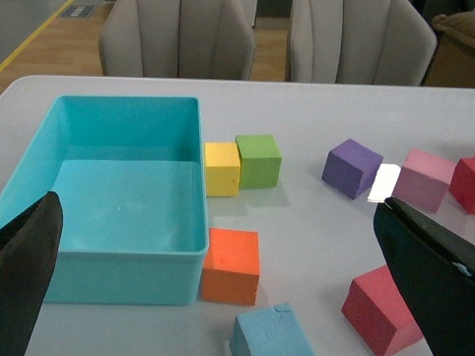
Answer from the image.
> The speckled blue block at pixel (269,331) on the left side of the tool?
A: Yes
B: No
B
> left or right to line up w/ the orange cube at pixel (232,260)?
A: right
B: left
A
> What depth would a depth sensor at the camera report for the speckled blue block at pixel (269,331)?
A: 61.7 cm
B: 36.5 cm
B
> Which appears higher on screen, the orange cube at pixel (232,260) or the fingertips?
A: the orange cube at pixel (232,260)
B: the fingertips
B
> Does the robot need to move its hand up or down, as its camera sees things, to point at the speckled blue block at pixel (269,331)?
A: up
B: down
B
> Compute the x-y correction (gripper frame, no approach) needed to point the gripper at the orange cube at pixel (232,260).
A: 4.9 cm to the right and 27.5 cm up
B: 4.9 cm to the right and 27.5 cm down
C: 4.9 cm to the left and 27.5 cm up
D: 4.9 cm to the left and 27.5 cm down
B
